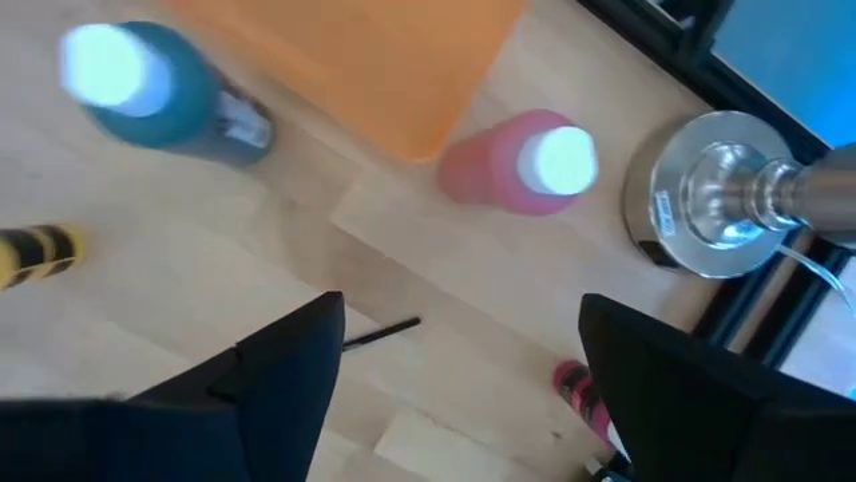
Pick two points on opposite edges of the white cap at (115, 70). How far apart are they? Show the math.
Actual size ≈ 2.7 cm
Endpoints: (105, 107), (126, 30)
Size in the image = √((126 - 105)² + (107 - 30)²) = 80 px
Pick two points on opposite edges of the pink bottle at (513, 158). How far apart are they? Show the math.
Actual size ≈ 4.8 cm
Endpoints: (498, 125), (540, 215)
Size in the image = √((540 - 498)² + (215 - 125)²) = 99 px
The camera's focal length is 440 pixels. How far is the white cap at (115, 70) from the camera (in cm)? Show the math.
Distance from the camera = focal length · actual size / size in the image = 440 · 2.7 / 80 = 14.8 cm
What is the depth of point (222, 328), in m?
0.319
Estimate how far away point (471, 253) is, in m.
0.340
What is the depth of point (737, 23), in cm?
34.4
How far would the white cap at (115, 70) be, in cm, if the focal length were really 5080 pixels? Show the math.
Distance from the camera = focal length · actual size / size in the image = 5080 · 2.7 / 80 = 171.4 cm
